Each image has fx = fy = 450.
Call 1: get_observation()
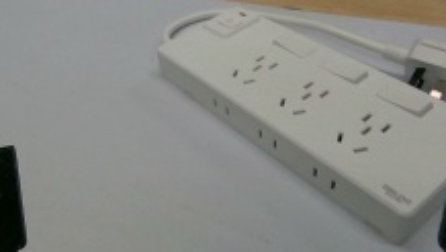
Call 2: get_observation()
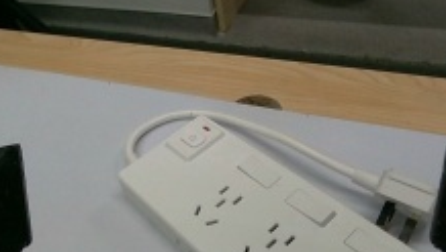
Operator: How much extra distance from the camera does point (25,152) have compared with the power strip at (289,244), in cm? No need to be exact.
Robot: around 12 cm
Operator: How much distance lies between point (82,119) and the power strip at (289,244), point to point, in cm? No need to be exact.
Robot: around 24 cm
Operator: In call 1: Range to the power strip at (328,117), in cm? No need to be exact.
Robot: around 27 cm
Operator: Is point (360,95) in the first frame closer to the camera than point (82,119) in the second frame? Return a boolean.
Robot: true
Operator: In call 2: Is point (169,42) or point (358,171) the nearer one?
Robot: point (358,171)
